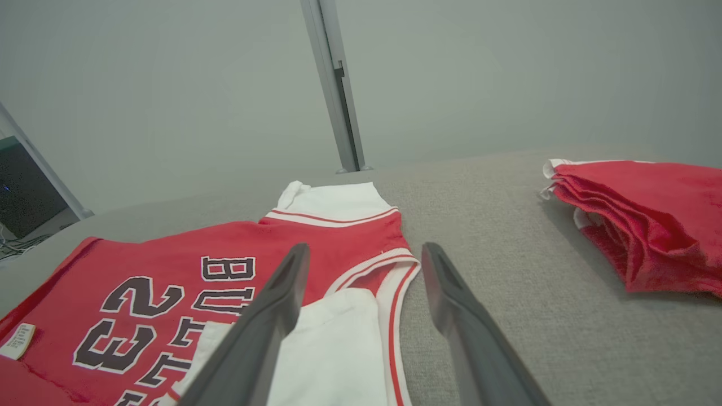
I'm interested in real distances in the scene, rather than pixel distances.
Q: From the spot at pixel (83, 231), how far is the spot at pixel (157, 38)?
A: The real-world distance between the spot at pixel (83, 231) and the spot at pixel (157, 38) is approximately 0.489 m.
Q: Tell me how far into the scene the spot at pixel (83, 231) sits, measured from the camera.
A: The camera sees the spot at pixel (83, 231) at a depth of 0.477 m.
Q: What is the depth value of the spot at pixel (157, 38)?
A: Looking through the camera, the spot at pixel (157, 38) is about 0.646 m away.
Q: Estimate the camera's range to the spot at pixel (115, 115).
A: Along the camera's viewing axis, the spot at pixel (115, 115) is 0.765 m out.
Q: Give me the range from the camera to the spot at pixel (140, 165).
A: The camera is separated from the spot at pixel (140, 165) by 0.851 m.
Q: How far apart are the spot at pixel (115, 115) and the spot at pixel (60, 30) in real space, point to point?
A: The actual distance between the spot at pixel (115, 115) and the spot at pixel (60, 30) is close to 0.224 m.
